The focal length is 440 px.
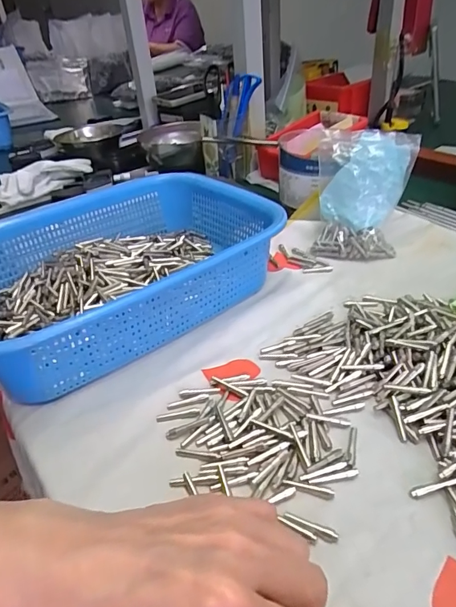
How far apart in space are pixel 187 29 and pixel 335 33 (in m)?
1.325

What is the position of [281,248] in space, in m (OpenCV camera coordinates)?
(0.058, -0.060, 0.478)

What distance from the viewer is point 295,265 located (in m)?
0.451

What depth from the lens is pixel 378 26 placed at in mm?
724

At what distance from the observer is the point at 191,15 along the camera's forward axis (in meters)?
2.051

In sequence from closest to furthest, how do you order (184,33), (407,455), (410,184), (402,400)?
(407,455) < (402,400) < (410,184) < (184,33)

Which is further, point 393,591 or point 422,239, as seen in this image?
point 422,239

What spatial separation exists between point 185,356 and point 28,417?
0.119 metres

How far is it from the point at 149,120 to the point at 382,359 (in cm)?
75.6

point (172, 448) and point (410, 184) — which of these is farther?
point (410, 184)

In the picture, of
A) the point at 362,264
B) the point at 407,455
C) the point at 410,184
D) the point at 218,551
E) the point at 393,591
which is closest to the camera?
the point at 218,551

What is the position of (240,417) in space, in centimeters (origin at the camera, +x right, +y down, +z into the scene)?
(0.9, 7.6, 29.3)

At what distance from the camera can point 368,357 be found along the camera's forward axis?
1.056 feet

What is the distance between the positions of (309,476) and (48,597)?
151 mm

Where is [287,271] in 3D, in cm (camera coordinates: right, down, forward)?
(6.0, -3.2, 44.0)

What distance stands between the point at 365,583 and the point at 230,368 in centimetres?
16.3

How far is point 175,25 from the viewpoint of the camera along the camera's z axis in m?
2.064

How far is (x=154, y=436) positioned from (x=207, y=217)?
0.888 ft

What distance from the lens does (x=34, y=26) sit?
1722 mm

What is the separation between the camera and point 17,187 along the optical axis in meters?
0.650

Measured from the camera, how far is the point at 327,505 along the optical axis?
244 millimetres

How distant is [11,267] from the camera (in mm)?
428

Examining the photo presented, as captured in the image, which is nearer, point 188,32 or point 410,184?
point 410,184
